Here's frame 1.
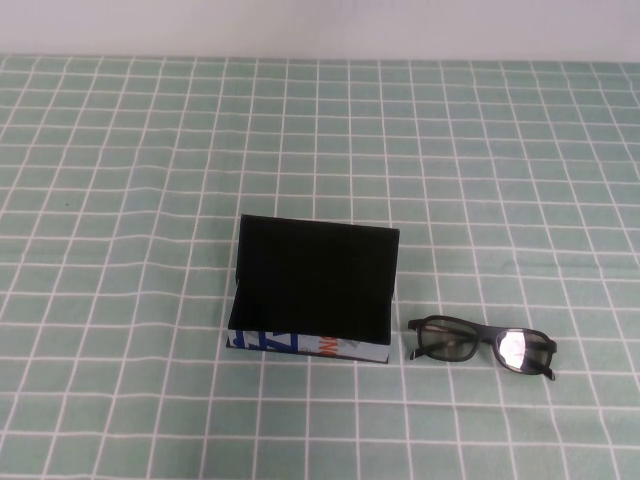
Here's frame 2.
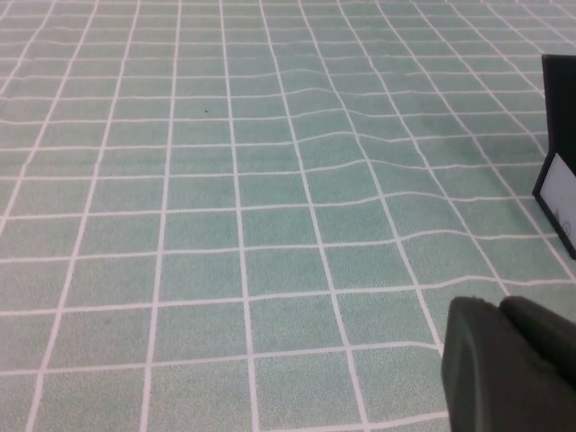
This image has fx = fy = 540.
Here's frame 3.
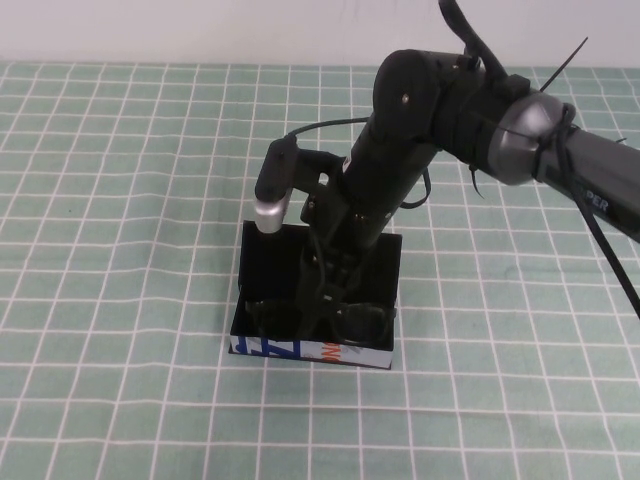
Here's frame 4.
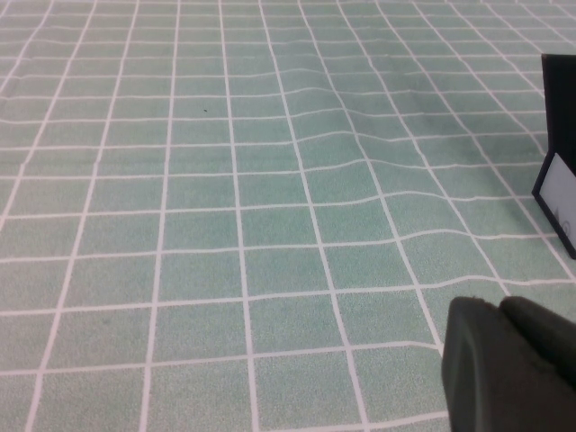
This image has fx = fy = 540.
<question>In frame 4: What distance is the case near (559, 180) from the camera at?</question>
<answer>The case near (559, 180) has a depth from the camera of 0.34 m.</answer>
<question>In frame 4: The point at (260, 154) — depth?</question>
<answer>In camera coordinates, the point at (260, 154) has a depth of 0.41 m.</answer>
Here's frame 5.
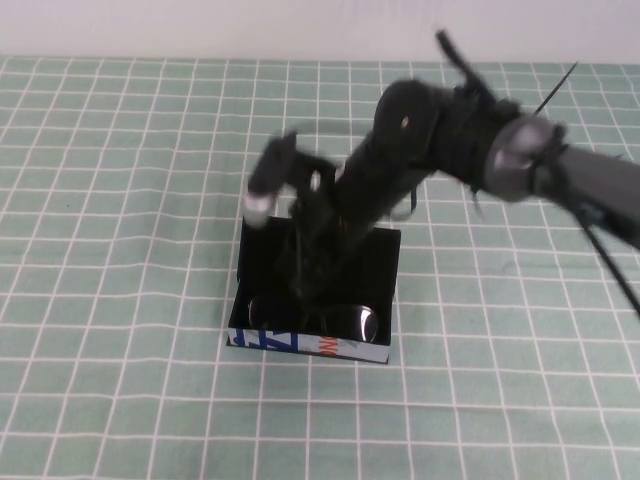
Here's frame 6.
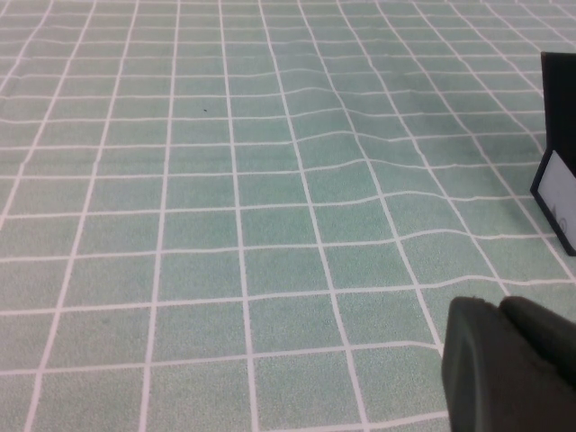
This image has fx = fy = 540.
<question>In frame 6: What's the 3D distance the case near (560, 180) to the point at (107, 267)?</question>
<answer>As the crow flies, the case near (560, 180) to the point at (107, 267) is 0.27 m.</answer>
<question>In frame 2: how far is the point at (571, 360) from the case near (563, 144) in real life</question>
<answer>The segment joining the case near (563, 144) and the point at (571, 360) has a length of 0.29 m.</answer>
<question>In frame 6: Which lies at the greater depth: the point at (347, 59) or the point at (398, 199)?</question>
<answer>Comparing the point at (398, 199) and the point at (347, 59), the more distant object is the point at (347, 59).</answer>
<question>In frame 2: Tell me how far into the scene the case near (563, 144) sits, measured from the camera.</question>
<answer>The camera depth at the case near (563, 144) is 0.34 m.</answer>
